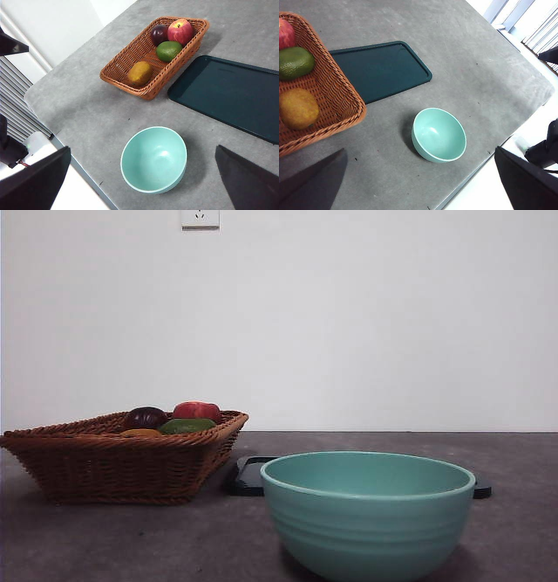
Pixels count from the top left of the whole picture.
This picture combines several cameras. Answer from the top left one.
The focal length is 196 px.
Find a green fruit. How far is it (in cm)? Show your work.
Pixel: (168, 51)
Edge pixels: (159, 58), (176, 41)
Apparent size = √((176 - 159)² + (58 - 41)²) = 24 px
Physical size ≈ 6.2 cm
Distance = focal length · physical size / apparent size = 196 · 6.2 / 24 = 50.6 cm
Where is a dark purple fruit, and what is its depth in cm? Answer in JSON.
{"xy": [158, 34], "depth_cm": 55.7}
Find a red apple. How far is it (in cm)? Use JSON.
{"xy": [180, 31], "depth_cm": 51.8}
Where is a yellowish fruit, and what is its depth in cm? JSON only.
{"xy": [139, 73], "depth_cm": 50.4}
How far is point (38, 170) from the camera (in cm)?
9.1
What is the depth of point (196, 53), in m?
0.55
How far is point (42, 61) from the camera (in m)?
1.39
